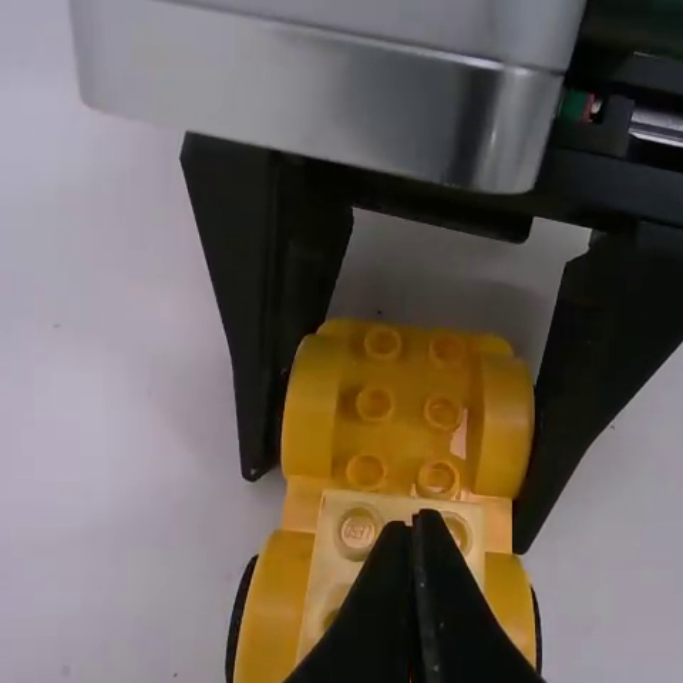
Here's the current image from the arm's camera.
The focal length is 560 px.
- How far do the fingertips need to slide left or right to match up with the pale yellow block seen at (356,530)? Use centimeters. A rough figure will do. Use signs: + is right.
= -1
